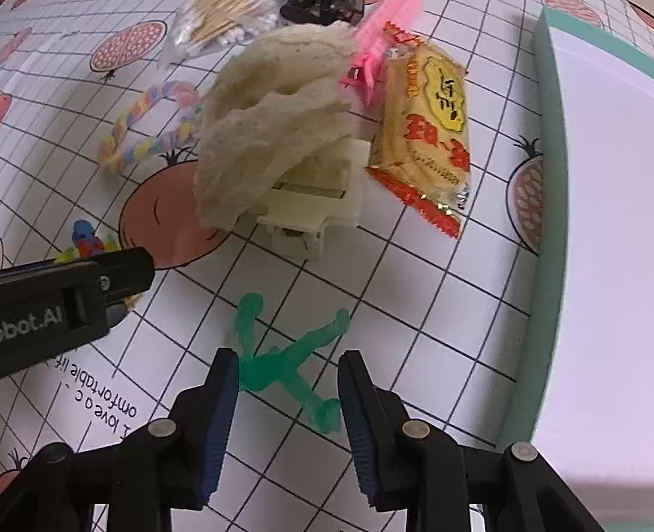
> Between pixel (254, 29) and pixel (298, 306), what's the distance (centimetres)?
~18.5 cm.
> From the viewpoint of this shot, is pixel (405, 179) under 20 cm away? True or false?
True.
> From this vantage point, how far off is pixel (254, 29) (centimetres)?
~20.7 cm.
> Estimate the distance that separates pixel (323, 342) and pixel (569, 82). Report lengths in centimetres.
~22.6 cm.
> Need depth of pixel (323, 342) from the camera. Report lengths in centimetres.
~15.4 cm.
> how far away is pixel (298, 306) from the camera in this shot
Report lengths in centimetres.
~15.9 cm.
